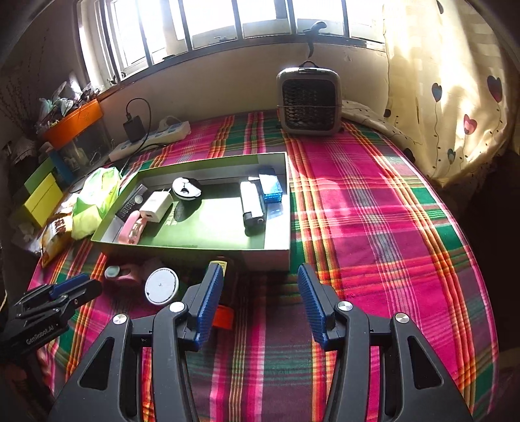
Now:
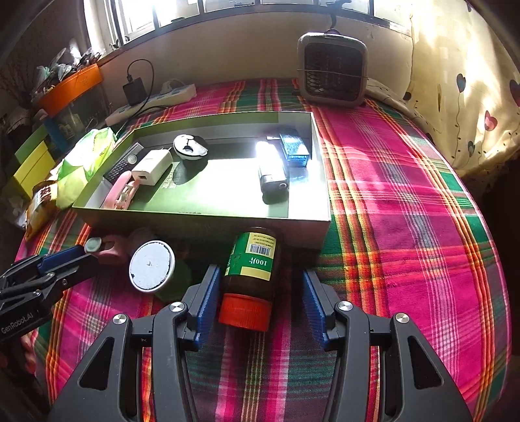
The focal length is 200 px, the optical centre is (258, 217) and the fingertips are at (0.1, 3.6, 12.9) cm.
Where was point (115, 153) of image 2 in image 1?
[123, 193]
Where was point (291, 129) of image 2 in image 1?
[269, 169]
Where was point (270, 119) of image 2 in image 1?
[251, 161]
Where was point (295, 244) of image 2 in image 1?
[268, 268]
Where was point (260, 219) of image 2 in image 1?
[241, 251]
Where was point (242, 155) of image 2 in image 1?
[229, 195]
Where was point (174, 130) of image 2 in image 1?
[172, 172]
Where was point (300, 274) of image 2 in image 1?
[274, 290]
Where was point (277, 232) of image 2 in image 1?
[252, 259]
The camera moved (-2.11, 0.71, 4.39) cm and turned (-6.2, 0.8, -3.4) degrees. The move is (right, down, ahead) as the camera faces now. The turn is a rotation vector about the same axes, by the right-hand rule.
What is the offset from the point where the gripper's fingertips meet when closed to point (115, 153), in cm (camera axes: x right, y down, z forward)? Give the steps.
Same point in image 1: (123, 193)
Lens distortion: too large to triangulate
Depth by eye: about 19.8 cm
Right of the camera: about -18.4 cm
Down from the camera: about -8.3 cm
Offset = (right, down, depth) - fingertips = (-18.4, -8.3, 19.8) - (0.1, 3.6, 12.9) = (-18.5, -11.9, 6.9) cm
Between the fingers? no
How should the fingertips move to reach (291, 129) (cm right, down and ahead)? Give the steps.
Same point in image 1: (269, 169)
Lens distortion: too large to triangulate
Depth by eye: about 20.4 cm
Right of the camera: about 3.6 cm
Down from the camera: about -9.8 cm
Offset = (right, down, depth) - fingertips = (3.6, -9.8, 20.4) - (0.1, 3.6, 12.9) = (3.5, -13.4, 7.5) cm
Between the fingers? no
